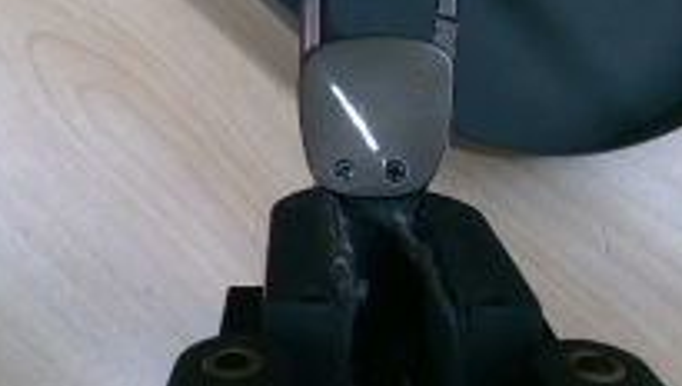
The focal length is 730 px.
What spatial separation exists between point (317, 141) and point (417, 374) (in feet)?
0.11

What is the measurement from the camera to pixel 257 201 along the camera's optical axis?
22.4 cm

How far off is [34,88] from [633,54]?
18.4 cm

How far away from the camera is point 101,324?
8.72 inches

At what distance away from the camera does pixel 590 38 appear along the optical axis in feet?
0.75

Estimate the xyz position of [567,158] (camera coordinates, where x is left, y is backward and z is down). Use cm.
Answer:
(-7.0, -22.7, -1.1)

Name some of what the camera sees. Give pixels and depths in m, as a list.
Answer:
- keychain [374,78]: 0.093 m

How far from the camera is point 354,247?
97 mm

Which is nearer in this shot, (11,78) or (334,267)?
(334,267)

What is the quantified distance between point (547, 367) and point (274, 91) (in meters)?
0.16

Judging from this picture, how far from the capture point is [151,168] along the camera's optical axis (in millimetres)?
222

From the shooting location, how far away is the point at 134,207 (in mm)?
221

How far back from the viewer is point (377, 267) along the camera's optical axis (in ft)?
0.32

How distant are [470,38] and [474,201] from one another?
5.0 centimetres

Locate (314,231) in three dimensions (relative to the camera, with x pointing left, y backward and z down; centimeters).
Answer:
(0.4, -9.4, 0.5)

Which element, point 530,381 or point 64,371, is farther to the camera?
point 64,371

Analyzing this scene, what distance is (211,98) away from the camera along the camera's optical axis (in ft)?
0.73

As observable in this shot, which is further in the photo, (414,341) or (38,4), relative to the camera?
(38,4)
